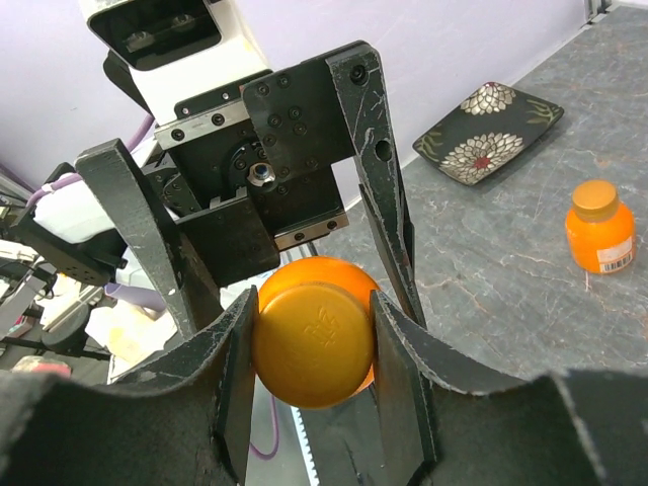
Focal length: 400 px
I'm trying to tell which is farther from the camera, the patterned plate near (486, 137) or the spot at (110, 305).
The spot at (110, 305)
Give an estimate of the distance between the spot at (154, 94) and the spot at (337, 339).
0.139 m
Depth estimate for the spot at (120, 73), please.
0.243 m
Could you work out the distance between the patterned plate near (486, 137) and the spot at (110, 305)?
1.179 m
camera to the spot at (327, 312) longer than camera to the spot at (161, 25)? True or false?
False
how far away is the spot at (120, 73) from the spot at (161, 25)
0.105 m
